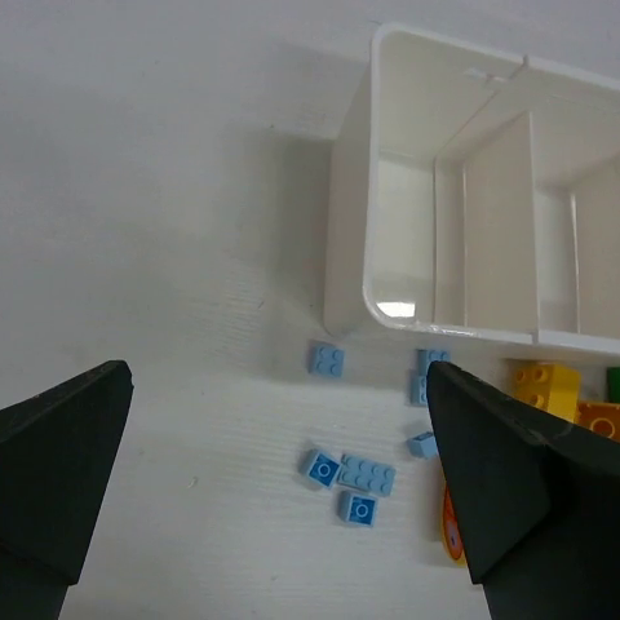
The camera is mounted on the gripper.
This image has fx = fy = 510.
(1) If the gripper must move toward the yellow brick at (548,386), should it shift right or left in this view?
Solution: right
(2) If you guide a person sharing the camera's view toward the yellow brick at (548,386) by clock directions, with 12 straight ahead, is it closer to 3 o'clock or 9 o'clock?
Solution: 3 o'clock
